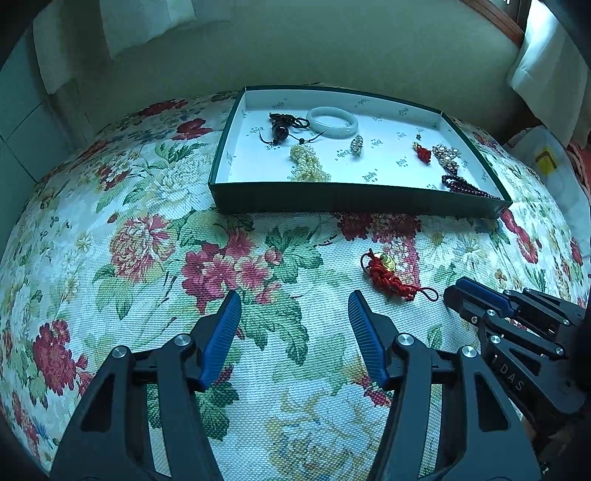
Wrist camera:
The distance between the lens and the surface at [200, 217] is 182 millimetres.
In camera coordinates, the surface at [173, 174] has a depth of 213 millimetres.
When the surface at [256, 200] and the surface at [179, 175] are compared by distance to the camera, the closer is the surface at [256, 200].
